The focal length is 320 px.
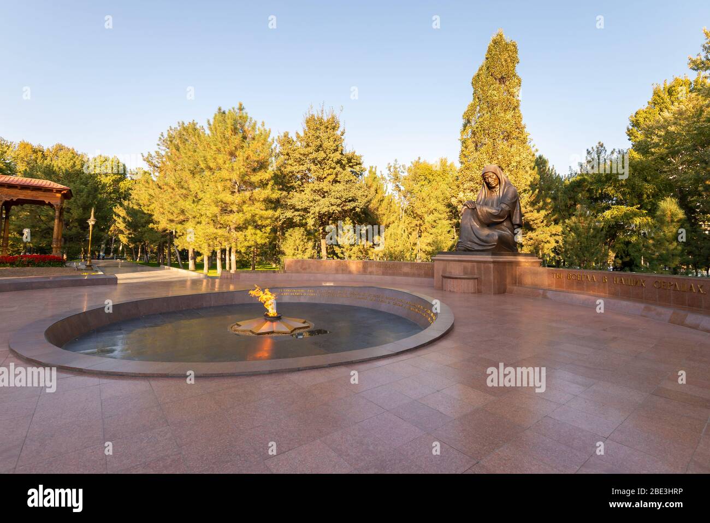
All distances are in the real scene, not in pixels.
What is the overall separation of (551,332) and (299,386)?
6.20m

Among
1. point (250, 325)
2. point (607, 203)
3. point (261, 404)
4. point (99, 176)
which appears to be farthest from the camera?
point (99, 176)

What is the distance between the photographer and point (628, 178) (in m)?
24.9

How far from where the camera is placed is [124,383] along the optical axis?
4766mm

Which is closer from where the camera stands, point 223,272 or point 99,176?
point 223,272

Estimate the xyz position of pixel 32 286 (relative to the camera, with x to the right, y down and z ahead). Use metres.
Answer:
(-15.50, 1.21, 15.36)

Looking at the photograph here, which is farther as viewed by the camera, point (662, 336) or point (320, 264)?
point (320, 264)

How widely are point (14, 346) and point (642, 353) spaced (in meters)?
11.9

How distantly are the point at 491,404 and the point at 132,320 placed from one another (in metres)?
11.5

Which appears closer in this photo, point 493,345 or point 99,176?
point 493,345

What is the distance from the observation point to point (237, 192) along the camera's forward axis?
24844 millimetres

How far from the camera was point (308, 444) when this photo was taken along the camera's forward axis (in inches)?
125

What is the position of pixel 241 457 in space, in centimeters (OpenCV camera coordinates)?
(-105, 182, 297)

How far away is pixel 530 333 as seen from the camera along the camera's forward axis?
7.53 m

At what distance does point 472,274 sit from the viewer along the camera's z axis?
1423cm

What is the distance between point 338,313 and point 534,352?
7.50 m

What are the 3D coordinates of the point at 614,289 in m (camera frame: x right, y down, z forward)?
(8.80, 0.96, 10.85)

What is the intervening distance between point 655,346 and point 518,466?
5920 millimetres

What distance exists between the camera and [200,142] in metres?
29.0

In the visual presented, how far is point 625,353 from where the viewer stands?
6051mm

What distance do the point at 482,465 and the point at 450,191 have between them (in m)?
30.1

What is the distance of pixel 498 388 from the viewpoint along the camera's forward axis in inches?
182
